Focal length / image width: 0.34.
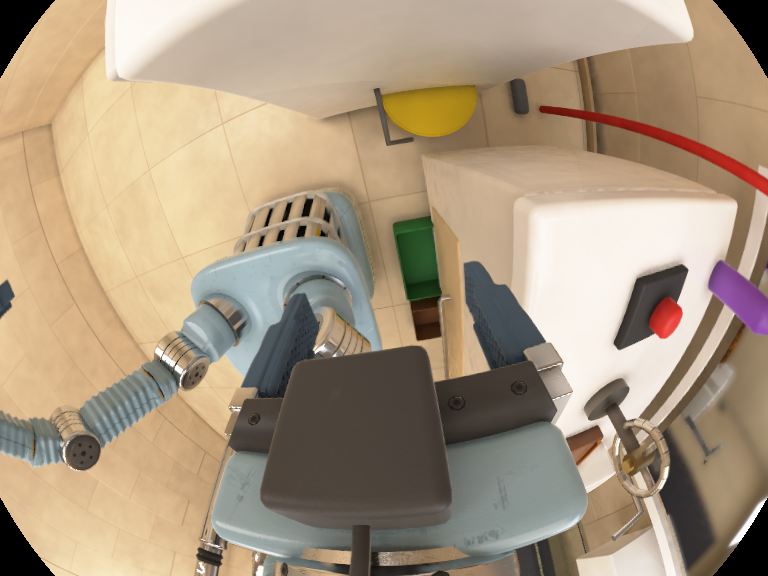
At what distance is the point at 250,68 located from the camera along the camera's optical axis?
0.694ft

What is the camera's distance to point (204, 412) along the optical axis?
6.121ft

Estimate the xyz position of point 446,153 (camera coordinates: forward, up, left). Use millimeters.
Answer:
(731, 418, -194)

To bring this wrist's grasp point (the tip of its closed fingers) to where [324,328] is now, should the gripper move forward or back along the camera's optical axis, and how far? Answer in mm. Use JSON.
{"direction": "forward", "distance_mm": 241}

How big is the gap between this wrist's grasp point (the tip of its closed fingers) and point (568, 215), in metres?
0.17

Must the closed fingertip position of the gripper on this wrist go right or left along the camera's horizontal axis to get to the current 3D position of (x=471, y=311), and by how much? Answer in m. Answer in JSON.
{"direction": "right", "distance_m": 0.048}

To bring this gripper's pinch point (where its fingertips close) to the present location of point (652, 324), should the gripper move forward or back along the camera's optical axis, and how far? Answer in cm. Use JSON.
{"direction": "forward", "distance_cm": 5.6}

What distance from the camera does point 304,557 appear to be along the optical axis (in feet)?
0.11

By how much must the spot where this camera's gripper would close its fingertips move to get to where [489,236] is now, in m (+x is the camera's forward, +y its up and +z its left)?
(0.202, 0.081, -0.153)

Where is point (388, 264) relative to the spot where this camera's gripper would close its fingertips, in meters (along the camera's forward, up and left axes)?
(0.968, 0.106, -0.018)

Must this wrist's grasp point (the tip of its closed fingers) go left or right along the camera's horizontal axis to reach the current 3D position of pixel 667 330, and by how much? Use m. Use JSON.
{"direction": "right", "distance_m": 0.358}

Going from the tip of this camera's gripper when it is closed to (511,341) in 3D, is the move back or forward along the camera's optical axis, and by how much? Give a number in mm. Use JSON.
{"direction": "back", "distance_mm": 69}

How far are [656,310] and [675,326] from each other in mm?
43

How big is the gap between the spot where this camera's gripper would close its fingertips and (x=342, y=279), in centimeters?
42.9

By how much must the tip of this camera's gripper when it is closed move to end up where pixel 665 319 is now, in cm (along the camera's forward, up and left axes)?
(3.3, -3.4, -34.8)

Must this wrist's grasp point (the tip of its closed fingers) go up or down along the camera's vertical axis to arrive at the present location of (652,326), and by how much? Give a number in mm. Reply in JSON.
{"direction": "down", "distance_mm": 45}

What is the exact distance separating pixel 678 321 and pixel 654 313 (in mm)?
44

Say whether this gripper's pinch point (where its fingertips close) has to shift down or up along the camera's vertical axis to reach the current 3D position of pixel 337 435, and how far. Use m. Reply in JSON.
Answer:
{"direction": "down", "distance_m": 0.019}

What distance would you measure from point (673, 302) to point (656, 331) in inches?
1.78

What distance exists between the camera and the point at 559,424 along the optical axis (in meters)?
0.38
